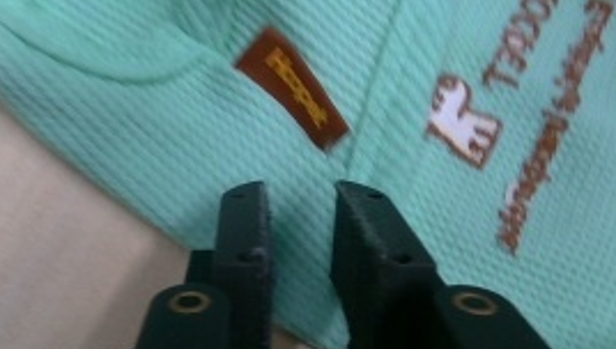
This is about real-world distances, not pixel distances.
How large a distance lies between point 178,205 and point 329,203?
2.9 cm

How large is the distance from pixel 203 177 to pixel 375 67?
0.134 ft

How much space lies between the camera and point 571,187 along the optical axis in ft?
0.371

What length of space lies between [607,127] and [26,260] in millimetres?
135

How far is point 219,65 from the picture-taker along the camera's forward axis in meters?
0.100

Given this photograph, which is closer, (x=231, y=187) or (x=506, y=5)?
(x=231, y=187)

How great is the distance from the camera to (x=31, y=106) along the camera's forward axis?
92 millimetres

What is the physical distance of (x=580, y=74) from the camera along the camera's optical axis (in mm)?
126

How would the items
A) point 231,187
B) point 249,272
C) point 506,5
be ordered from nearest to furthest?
point 249,272
point 231,187
point 506,5

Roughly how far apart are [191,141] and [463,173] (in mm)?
56

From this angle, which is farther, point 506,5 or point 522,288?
point 506,5

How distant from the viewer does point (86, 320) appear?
10.4 cm

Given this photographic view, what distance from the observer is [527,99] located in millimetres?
119

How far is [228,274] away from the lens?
0.235 feet

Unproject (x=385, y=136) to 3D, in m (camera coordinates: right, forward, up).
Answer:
(0.015, 0.102, 0.007)

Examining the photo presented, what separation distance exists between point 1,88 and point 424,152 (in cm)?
8.5

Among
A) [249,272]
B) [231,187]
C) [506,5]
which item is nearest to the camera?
[249,272]

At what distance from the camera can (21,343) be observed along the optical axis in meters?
0.100

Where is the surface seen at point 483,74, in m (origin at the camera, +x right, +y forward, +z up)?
(0.039, 0.118, 0.022)

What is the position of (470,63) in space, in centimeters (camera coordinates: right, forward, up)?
(3.6, 11.7, 2.5)

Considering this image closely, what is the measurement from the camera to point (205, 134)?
0.096 meters

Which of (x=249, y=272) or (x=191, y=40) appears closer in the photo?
(x=249, y=272)

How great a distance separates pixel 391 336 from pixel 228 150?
4.6 cm
